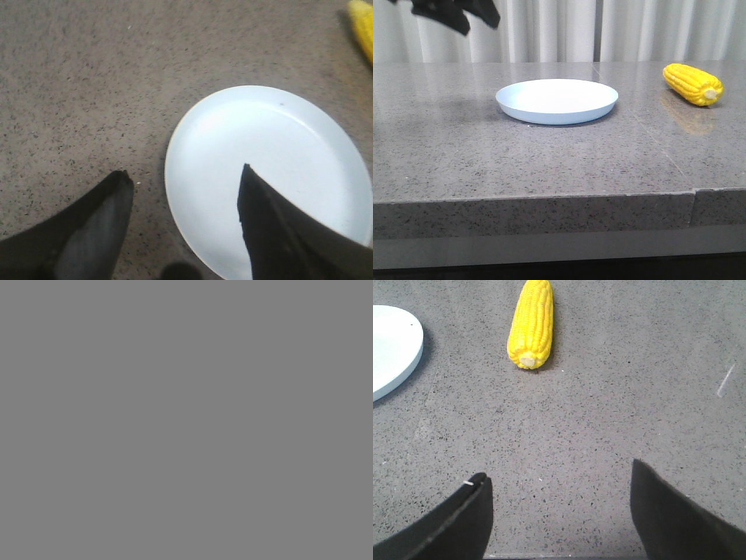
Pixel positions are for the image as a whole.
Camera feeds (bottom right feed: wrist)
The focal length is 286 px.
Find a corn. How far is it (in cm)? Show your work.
Location: (531, 322)
Endpoints: (512, 320), (553, 327)
Size in pixels = √((553 - 512)² + (327 - 320)²) = 42 px
Actual size ≈ 5.0 cm
Distance from the camera = focal length · actual size / size in pixels = 286 · 5.0 / 42 = 34.0 cm
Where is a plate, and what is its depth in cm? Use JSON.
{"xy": [390, 346], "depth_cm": 37.8}
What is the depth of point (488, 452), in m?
0.287
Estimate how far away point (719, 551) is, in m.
0.061
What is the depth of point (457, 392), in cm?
33.5
